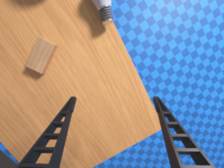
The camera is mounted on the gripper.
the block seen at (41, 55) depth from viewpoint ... 216 millimeters
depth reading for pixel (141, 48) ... 254 millimeters
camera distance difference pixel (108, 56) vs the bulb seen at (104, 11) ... 46 millimeters
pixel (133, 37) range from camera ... 248 millimeters
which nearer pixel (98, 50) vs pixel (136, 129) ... pixel (98, 50)
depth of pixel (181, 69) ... 273 millimeters
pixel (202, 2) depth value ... 251 millimeters
